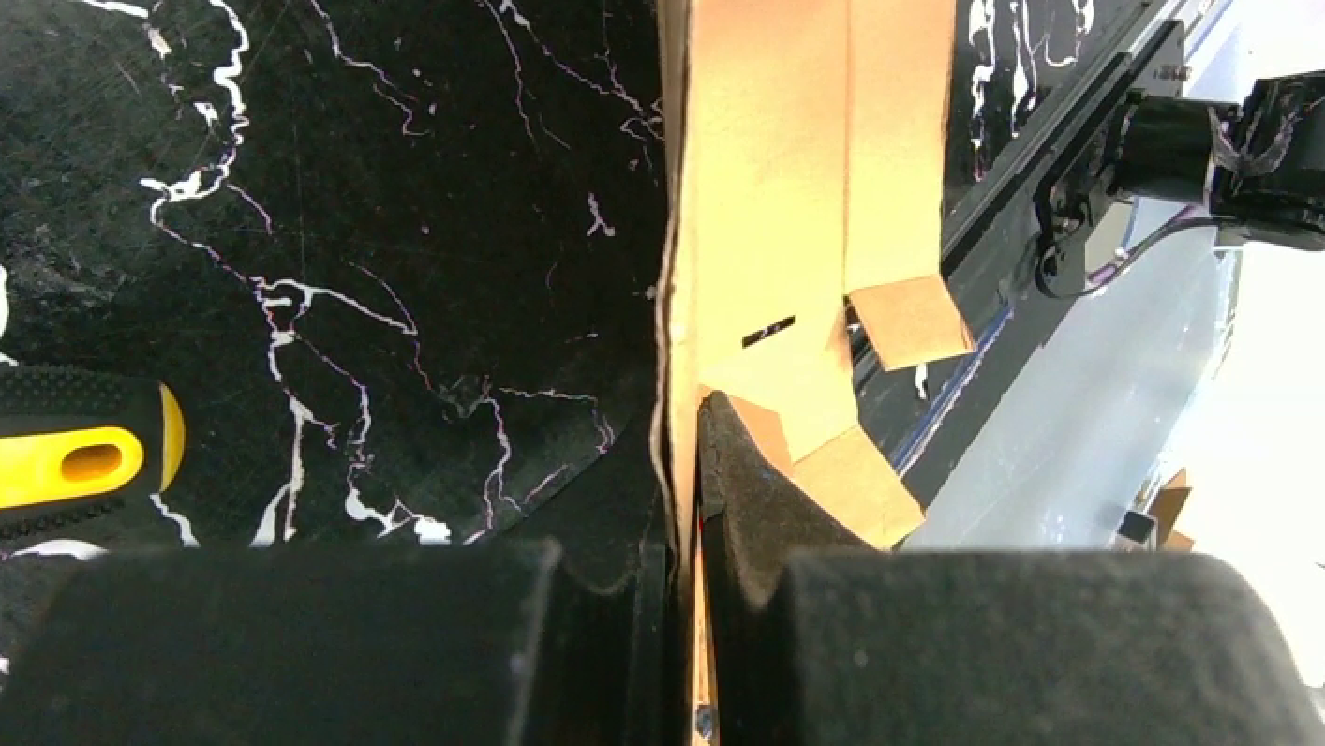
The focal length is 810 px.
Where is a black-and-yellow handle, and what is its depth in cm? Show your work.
Location: (47, 437)
Edges: (54, 368), (54, 510)
Size in the image = 510 - 368 = 142 px
Physical size: about 2.4 cm
Distance = focal length * physical size / size in the image = 810 * 2.4 / 142 = 13.7 cm
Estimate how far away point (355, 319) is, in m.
0.195
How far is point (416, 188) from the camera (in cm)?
19.8
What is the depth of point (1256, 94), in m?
0.462
